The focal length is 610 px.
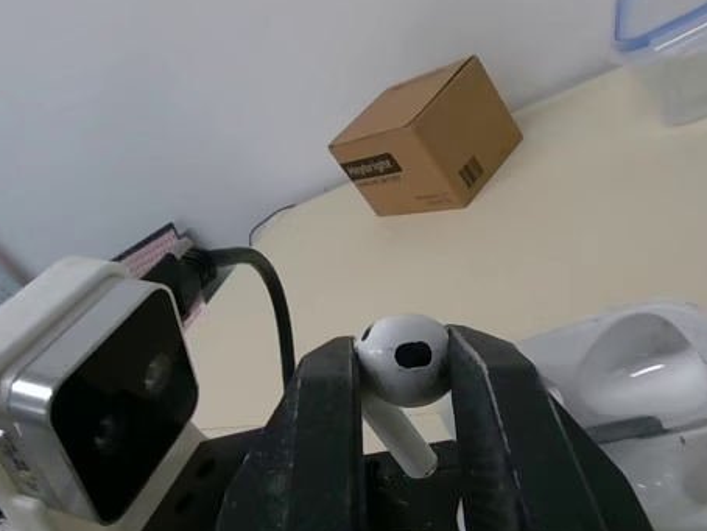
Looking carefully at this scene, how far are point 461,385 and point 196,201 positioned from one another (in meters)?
0.862

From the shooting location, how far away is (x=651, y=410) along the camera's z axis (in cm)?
9.7

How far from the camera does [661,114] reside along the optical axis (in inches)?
17.05

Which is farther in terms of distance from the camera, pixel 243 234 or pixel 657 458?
pixel 243 234

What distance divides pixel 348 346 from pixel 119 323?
2.14 inches

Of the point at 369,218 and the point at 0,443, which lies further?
the point at 369,218

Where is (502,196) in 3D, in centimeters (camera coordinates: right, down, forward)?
(12.4, -5.7, 51.4)

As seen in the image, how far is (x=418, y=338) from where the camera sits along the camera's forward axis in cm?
9.6

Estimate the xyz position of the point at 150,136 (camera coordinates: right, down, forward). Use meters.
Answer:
(-0.284, -0.180, 0.855)

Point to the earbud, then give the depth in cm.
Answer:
(404, 357), 9.5 cm

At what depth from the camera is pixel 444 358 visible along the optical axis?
0.312 feet

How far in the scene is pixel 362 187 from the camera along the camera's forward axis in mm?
613

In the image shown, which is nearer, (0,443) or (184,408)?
(0,443)

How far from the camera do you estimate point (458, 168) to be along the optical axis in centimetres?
53.3

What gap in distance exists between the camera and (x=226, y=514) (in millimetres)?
62

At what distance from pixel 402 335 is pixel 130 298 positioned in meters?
0.063

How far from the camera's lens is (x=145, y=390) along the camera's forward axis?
0.425 ft

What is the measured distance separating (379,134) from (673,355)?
0.462m
